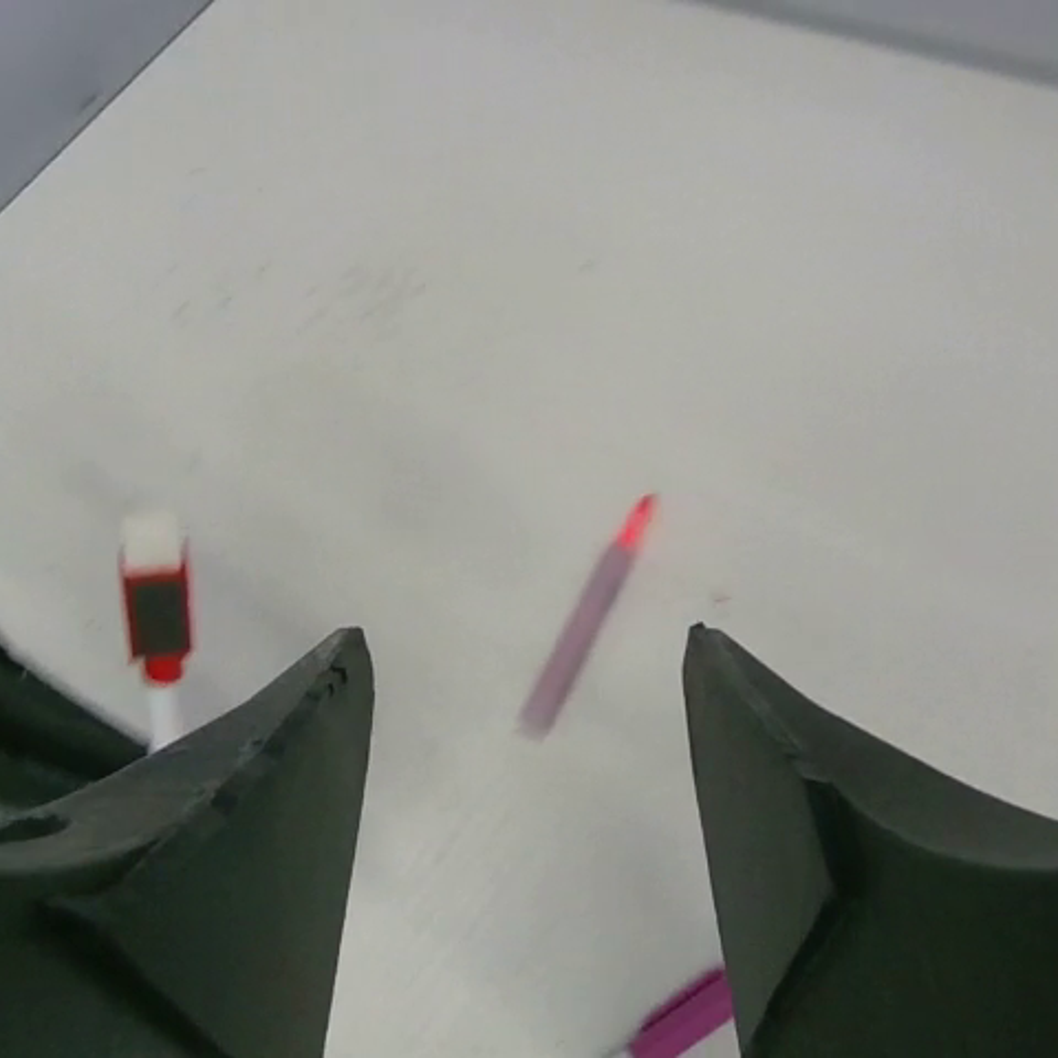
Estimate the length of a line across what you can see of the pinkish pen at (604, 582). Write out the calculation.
Actual size: about 10.4 cm
Endpoints: (529, 734), (649, 494)
Size in pixels = sqrt((649 - 529)^2 + (734 - 494)^2) = 268 px
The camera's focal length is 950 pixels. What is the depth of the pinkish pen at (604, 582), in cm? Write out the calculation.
Depth = focal length * actual size / size in pixels = 950 * 10.4 / 268 = 36.9 cm
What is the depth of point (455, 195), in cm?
48.0
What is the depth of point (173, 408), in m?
0.456
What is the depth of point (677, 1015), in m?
0.291
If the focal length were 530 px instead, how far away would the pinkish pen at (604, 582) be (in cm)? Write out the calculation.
Depth = focal length * actual size / size in pixels = 530 * 10.4 / 268 = 20.6 cm
